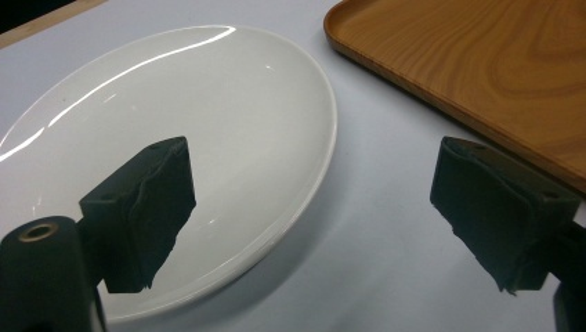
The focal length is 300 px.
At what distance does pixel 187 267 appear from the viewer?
0.131 meters

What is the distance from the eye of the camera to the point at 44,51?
272 mm

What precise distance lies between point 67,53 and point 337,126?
0.848 feet

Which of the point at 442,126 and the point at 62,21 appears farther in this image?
the point at 62,21

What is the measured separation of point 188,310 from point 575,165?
0.180 meters

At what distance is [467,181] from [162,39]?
0.242 metres

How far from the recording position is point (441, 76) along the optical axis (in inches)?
7.07

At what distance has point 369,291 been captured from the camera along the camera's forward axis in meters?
0.117

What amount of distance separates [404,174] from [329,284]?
65 mm

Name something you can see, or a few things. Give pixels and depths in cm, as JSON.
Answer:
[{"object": "plate", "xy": [208, 139], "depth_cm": 17.9}]

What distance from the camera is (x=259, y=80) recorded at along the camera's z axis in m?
0.206

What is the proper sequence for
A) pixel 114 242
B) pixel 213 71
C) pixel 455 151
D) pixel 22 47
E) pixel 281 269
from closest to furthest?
pixel 114 242, pixel 455 151, pixel 281 269, pixel 213 71, pixel 22 47

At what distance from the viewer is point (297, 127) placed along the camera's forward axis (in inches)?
6.90

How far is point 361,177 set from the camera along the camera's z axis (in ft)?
0.491

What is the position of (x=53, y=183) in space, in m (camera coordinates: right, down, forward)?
(-0.139, 0.010, 0.172)

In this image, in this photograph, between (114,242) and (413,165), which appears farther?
(413,165)

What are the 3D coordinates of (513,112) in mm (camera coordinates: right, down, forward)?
(116, -28, 157)

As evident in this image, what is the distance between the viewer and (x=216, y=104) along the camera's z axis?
19.7 centimetres
